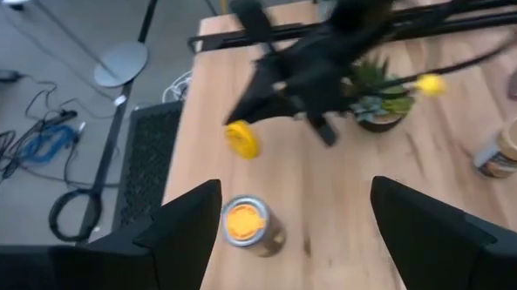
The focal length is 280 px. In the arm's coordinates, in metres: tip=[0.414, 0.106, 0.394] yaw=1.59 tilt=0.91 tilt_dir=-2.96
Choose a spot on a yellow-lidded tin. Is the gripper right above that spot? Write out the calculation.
Yellow-lidded tin: pixel (254, 229)
Spot straight below the gripper: (330, 285)
Offset right in the image ≈ -0.057 m
Offset up in the image ≈ 0.026 m
Image right, in the arm's axes = (cos(yaw), sin(yaw)) = (cos(1.59), sin(1.59)) = (-0.019, 1.000)
Image up, in the arm's axes = (-sin(yaw), cos(yaw)) = (-1.000, -0.019)
Move = offset right × image right + offset up × image up = -0.057 × (-0.019, 1.000) + 0.026 × (-1.000, -0.019) = (-0.025, -0.057) m
Goal = tip + move = (0.414, 0.106) + (-0.025, -0.057) = (0.389, 0.049) m
Distance to move = √((-0.025)² + (-0.057)²) = 0.062 m
Lined up (within 0.02 m)? 0.062 ≥ 0.02, so no
